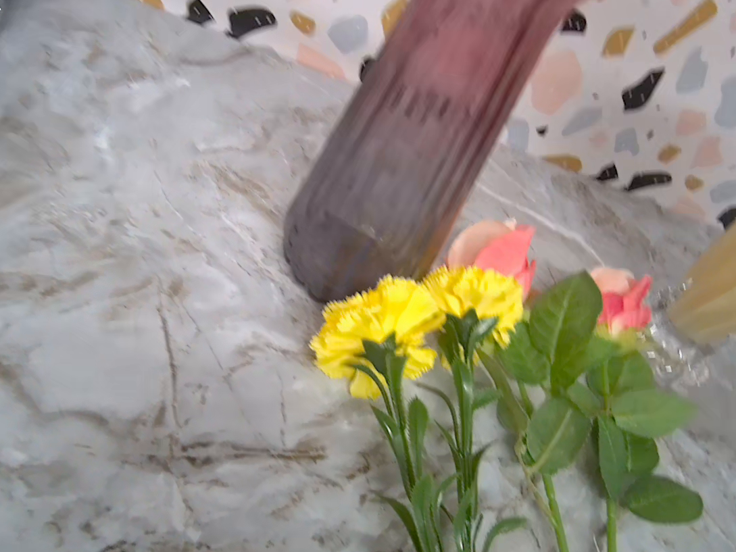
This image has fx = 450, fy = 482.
**Tell which is farther away: point (92, 309) or point (458, 349). Answer in a sentence.**
Checking point (92, 309) against point (458, 349), the farther from the camera turns out to be point (458, 349).

**Report the depth value at point (345, 38). Answer in a sentence.**
As far as I can tell, point (345, 38) is 0.484 m from the camera.

**Looking at this photo, what's the depth of point (354, 356)? Answer in a sentence.**
As far as I can tell, point (354, 356) is 0.261 m from the camera.

